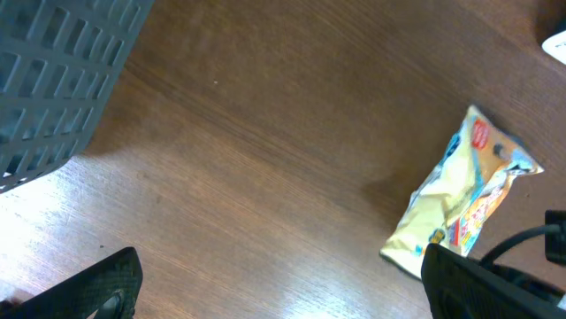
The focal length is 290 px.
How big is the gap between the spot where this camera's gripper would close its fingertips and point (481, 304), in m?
0.056

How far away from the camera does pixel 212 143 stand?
0.341m

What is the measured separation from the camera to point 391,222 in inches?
14.35

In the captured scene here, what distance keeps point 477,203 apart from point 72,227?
481 millimetres

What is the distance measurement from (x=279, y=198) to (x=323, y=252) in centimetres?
9.0

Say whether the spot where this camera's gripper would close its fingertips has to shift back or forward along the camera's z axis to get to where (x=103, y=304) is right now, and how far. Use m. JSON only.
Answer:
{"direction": "back", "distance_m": 0.018}

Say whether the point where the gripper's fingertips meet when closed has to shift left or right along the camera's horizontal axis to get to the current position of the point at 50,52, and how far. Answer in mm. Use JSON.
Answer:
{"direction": "left", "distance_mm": 155}

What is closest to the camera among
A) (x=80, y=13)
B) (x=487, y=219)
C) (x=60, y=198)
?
(x=80, y=13)

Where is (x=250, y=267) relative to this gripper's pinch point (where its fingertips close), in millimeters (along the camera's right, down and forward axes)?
(-41, 102, 268)

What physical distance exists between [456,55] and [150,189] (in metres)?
0.401

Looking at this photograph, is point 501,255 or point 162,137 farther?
point 501,255

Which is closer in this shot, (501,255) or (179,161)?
(179,161)

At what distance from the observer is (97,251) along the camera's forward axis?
351 mm

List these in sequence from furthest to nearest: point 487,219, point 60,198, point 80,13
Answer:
point 487,219, point 60,198, point 80,13

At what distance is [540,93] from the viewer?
0.352m

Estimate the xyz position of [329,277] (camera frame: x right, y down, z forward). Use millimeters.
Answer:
(59, 152, 370)

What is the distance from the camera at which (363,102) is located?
343 mm

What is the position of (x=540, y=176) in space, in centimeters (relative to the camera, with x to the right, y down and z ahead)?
(33.1, 2.2, 36.6)

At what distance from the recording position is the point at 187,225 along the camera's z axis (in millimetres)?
352

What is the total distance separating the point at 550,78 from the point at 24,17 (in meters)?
0.511

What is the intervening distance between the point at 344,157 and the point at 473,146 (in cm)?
13.8

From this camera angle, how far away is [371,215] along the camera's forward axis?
362mm

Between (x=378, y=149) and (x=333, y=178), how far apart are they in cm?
6.6

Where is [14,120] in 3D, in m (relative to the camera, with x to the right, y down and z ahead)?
(-0.179, -0.026, 0.189)

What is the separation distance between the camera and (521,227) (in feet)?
1.226

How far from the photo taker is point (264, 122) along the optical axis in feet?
1.118

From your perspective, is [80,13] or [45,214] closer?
[80,13]
